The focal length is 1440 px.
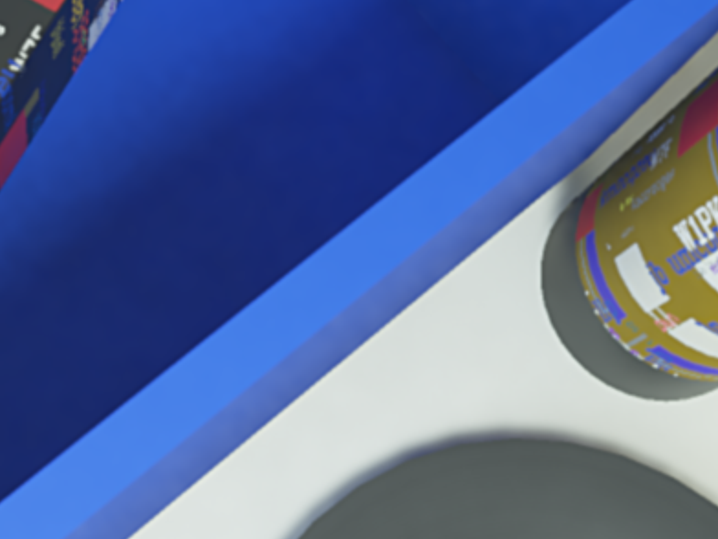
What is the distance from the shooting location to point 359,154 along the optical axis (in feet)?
1.796

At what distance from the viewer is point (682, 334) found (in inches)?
18.69

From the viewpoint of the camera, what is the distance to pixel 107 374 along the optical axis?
0.505m

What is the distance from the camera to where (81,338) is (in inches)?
19.96

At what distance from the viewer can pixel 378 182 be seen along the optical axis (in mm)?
546

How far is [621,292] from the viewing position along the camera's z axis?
486mm

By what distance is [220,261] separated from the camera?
52.5 cm

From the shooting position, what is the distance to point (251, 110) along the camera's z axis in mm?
544
